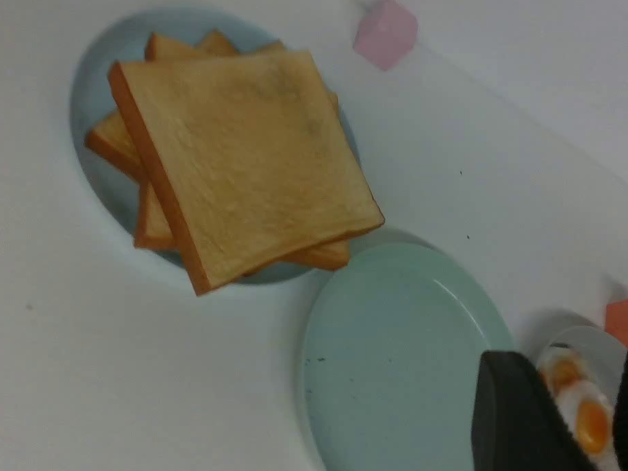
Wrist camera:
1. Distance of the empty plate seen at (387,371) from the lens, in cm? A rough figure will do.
39 centimetres
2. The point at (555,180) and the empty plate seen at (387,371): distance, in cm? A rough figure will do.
32 centimetres
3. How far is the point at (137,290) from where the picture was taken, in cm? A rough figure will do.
32 centimetres
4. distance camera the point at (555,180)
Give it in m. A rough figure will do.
0.60 metres
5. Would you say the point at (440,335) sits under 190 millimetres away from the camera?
No
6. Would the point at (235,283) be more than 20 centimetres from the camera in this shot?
Yes
